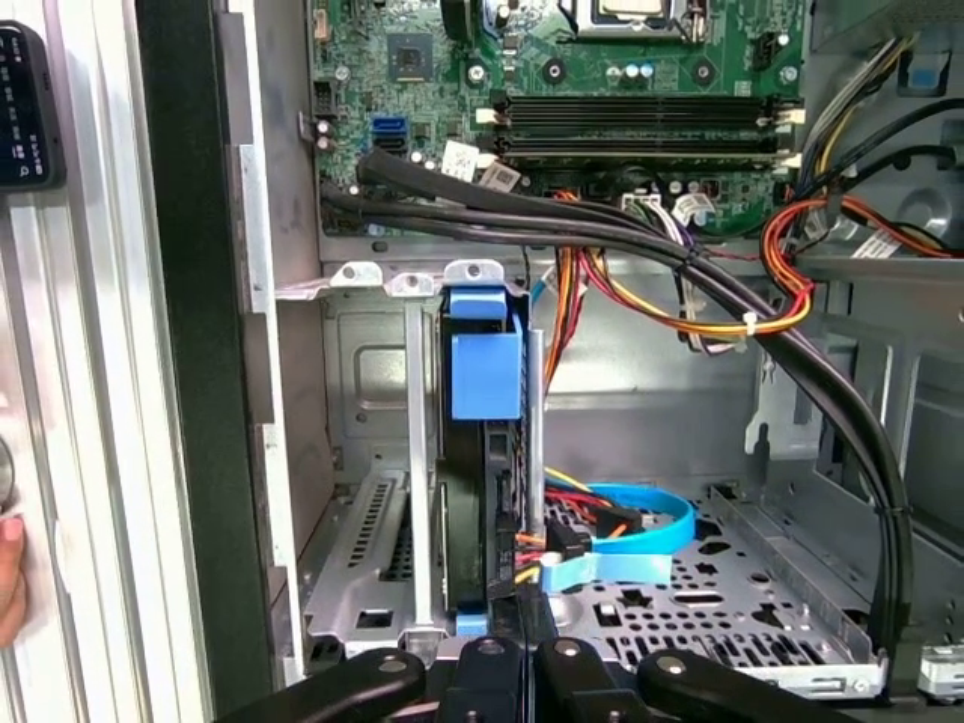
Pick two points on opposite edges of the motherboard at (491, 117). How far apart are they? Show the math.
Actual span ≈ 23.4 cm
Edge pixels: (315, 117), (802, 117)
Span in the image = 802 - 315 = 487 px
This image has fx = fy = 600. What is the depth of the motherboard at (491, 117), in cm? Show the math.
Distance from the camera = focal length × actual span / span in the image = 600 × 23.4 / 487 = 28.8 cm
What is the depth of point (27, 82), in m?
0.292
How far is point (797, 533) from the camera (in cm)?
30.4
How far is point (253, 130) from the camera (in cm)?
15.6
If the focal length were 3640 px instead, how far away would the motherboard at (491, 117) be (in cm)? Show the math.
Distance from the camera = focal length × actual span / span in the image = 3640 × 23.4 / 487 = 174.9 cm
